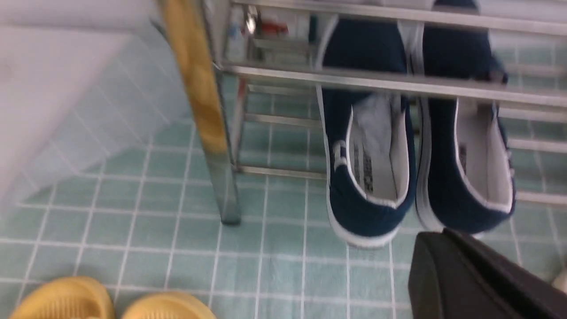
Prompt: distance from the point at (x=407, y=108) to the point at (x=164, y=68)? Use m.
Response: ~0.353 m

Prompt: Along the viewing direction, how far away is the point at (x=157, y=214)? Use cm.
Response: ~46.6 cm

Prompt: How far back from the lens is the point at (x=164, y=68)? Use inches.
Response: ~22.5 in

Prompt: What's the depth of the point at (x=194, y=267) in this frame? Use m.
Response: ~0.439 m

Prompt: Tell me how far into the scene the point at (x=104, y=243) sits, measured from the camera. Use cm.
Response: ~44.6 cm

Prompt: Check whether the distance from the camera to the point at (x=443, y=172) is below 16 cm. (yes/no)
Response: no

